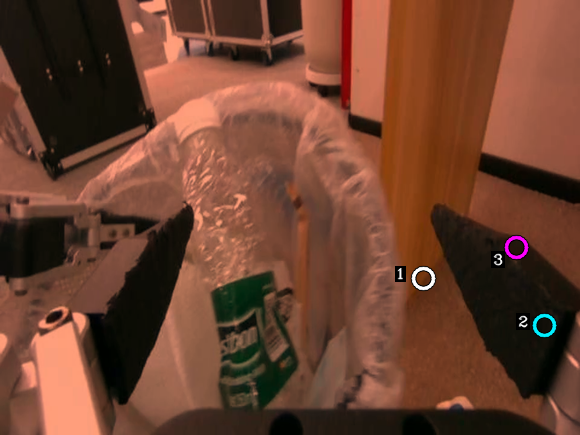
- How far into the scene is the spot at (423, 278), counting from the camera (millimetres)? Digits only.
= 585
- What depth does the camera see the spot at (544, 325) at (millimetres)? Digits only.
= 77
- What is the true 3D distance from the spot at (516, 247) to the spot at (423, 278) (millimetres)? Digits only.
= 534
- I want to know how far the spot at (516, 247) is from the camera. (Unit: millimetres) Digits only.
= 93
